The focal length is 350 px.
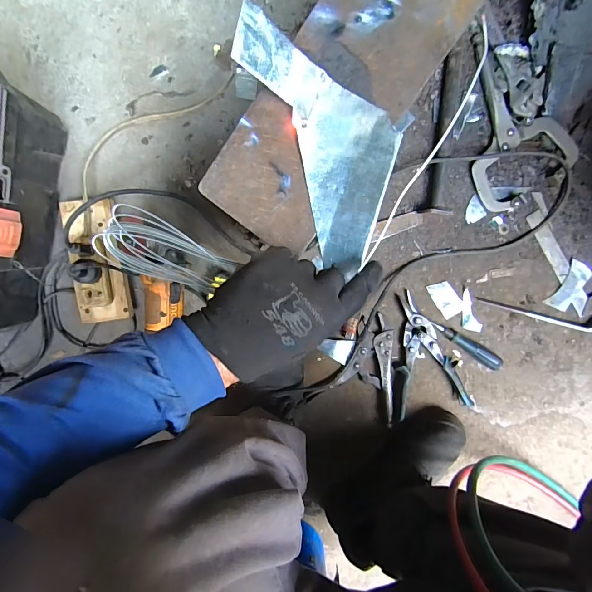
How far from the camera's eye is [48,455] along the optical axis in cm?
22.8

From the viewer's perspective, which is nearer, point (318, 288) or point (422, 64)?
point (318, 288)

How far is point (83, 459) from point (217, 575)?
0.387 ft

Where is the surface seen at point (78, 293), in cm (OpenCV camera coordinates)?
(-35.8, -0.2, 60.0)

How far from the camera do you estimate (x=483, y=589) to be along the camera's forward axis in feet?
1.04

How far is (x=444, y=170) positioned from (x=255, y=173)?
356 millimetres

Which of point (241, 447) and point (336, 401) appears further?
point (336, 401)

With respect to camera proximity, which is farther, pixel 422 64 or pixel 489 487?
pixel 489 487

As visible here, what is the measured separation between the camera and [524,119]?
556mm

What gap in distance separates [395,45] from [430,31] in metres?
0.03

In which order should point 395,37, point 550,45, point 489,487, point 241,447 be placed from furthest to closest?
point 489,487, point 550,45, point 395,37, point 241,447

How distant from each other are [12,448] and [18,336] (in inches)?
21.21

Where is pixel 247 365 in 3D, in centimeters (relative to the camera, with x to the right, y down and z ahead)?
(-3.9, 5.9, 29.0)

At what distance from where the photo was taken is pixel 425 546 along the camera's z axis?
0.44 m

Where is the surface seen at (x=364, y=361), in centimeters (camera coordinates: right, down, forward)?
(12.7, 12.0, 62.0)

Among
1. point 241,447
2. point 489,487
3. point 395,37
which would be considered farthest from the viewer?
point 489,487

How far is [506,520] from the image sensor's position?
0.46 meters

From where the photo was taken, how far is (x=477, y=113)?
573 mm

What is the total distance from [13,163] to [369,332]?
0.57m

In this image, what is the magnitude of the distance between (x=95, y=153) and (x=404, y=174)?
20.38 inches

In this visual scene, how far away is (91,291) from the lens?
581 mm

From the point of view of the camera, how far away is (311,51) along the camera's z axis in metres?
0.35

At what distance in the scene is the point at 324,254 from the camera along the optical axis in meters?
0.36
